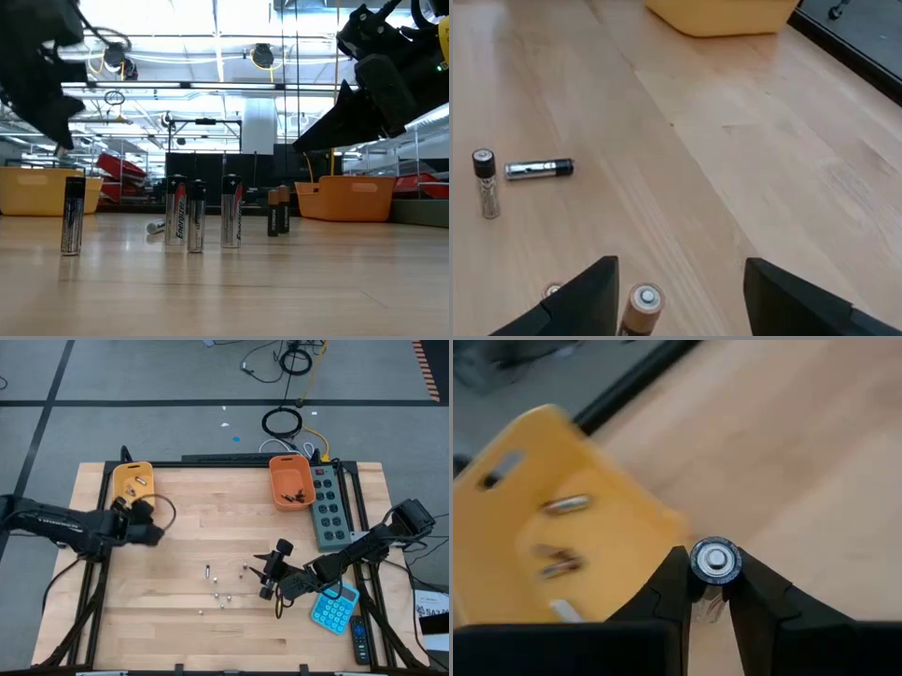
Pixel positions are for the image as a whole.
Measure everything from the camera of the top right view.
### Along the gripper's forward direction, how far do the fingertips have left to the copper-topped battery seen at [638, 322] (metres)?
0.030 m

### Tell me whether the copper-topped battery seen at [638, 322] is above or below the gripper axis in the wrist view, and how far. (Unit: metres)
0.041 m down

### Side offset from my fingertips to the copper-topped battery seen at [638, 322] (metres)?
0.014 m left

